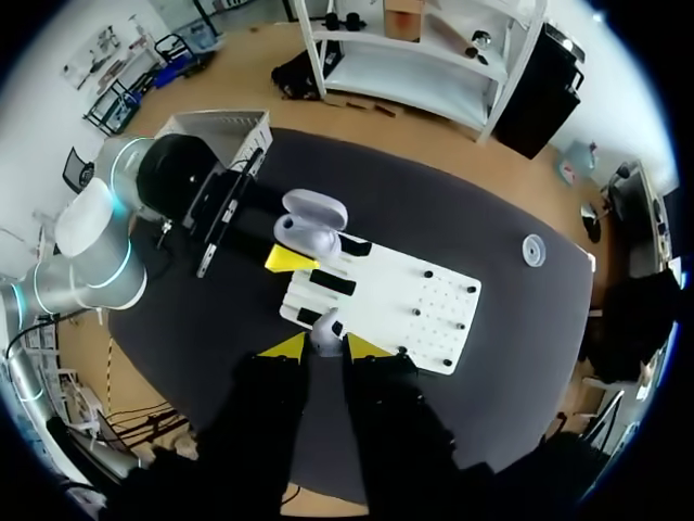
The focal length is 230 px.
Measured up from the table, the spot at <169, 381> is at 0.0 inches.
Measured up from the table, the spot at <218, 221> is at 7.8 inches.
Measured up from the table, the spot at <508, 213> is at 0.0 inches.
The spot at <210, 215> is 7.9 inches above the table.
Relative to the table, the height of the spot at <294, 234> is 7.8 inches.
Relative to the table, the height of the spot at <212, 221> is 7.9 inches.
